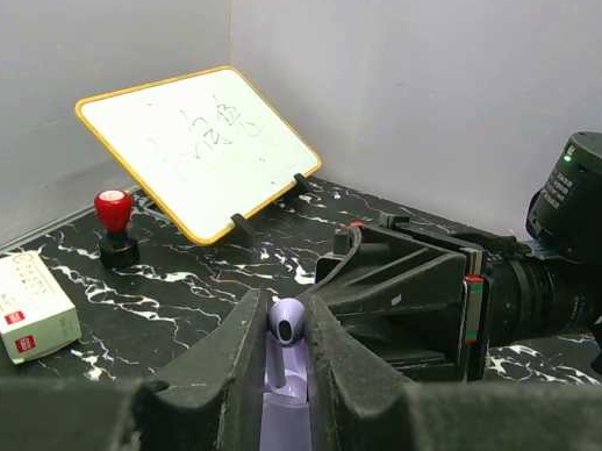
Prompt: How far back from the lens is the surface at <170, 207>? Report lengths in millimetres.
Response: I'd estimate 479 mm.

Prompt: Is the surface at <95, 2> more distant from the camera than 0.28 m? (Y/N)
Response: Y

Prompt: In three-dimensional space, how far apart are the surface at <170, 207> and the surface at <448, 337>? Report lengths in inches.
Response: About 13.7 in.

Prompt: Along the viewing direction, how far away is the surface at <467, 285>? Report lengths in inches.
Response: Approximately 8.0 in.

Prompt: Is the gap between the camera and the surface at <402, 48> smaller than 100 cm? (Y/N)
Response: Y

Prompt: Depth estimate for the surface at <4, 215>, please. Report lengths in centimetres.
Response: I'd estimate 50.8 cm.

